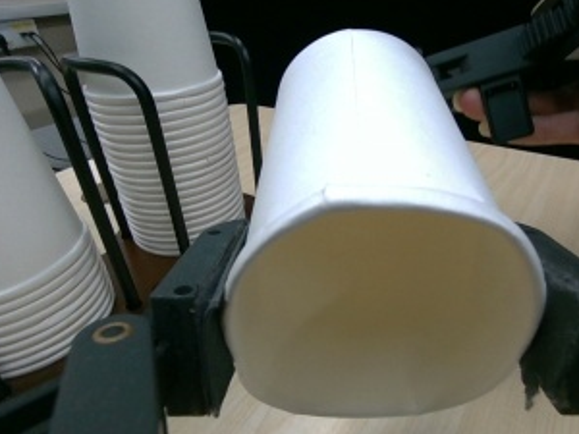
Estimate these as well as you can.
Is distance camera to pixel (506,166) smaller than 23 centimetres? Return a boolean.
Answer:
False
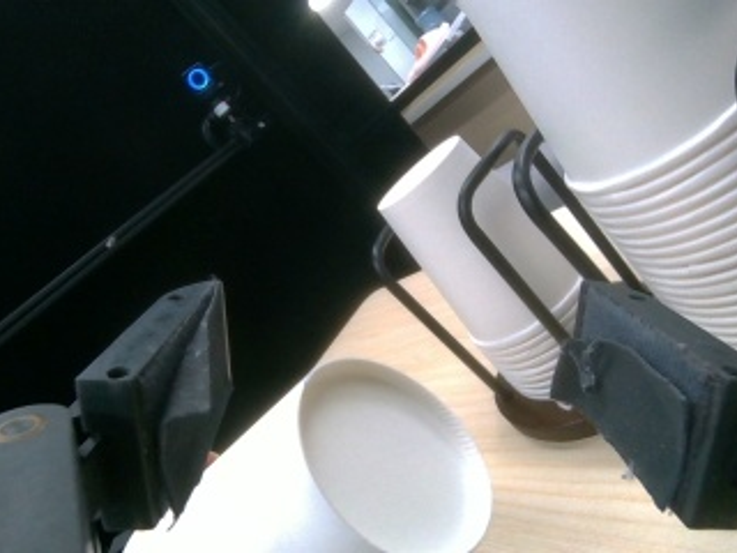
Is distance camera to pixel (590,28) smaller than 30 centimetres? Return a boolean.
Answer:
True
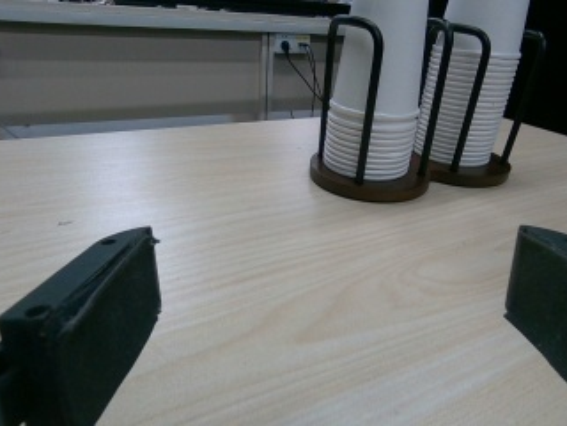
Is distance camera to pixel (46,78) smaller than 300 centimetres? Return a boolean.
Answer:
True
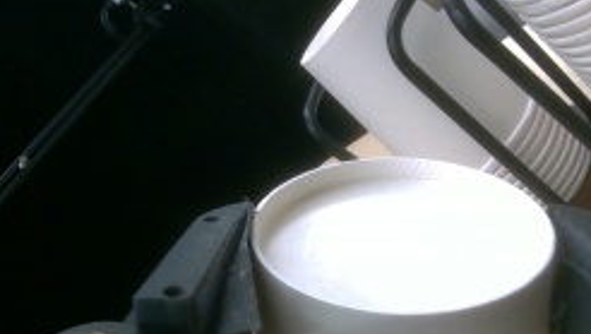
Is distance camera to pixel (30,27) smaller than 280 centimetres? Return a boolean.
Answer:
True
